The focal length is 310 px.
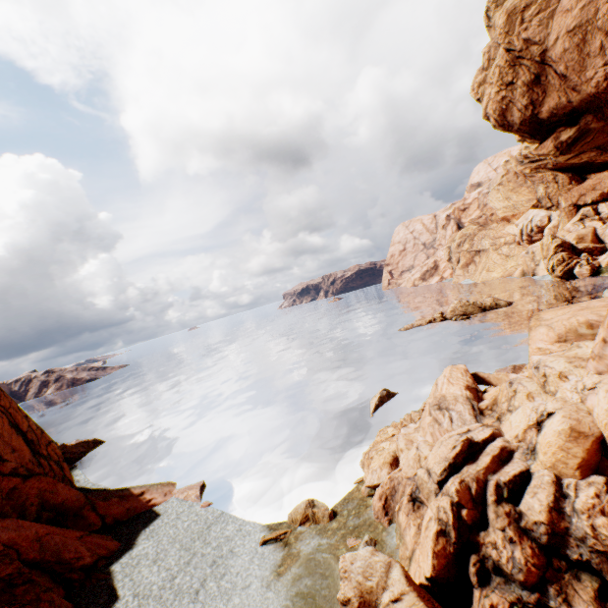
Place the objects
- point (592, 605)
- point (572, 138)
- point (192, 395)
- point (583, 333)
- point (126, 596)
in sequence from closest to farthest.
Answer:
1. point (592, 605)
2. point (583, 333)
3. point (126, 596)
4. point (572, 138)
5. point (192, 395)

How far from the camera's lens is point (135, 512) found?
20.3m

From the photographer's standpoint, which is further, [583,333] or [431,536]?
[583,333]

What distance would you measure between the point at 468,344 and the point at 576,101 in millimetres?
24928

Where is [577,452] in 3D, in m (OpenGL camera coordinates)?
(7.72, -4.21, -8.86)

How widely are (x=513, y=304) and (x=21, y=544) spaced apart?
57.7 meters

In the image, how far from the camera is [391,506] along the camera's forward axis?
13.6 m

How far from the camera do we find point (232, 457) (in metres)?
26.1

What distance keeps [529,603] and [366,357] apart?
117 feet

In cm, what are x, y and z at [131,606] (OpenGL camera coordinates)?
(-678, -1187, -1220)

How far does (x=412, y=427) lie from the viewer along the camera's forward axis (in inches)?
633

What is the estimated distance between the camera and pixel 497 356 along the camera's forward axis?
30.8 metres

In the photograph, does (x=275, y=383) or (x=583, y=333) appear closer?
(x=583, y=333)

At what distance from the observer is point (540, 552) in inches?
347

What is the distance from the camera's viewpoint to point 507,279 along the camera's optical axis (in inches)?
2894

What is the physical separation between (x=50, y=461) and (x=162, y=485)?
34.0 feet

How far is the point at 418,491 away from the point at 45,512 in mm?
20391

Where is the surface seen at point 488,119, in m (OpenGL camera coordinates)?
(21.44, 21.39, -36.73)

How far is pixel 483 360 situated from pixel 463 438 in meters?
23.0

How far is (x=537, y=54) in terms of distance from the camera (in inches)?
1154

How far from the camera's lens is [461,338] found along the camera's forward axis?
39.7 m

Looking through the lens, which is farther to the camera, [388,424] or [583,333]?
[388,424]

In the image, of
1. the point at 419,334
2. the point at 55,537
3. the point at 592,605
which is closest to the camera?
the point at 592,605
